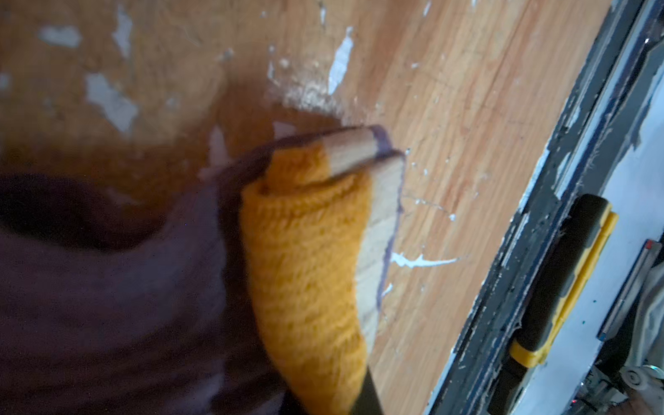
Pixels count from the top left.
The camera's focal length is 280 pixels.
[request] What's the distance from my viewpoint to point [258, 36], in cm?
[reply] 6.2 cm
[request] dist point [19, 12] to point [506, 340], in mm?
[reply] 284 mm
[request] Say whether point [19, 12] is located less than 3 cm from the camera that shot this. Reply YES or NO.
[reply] NO
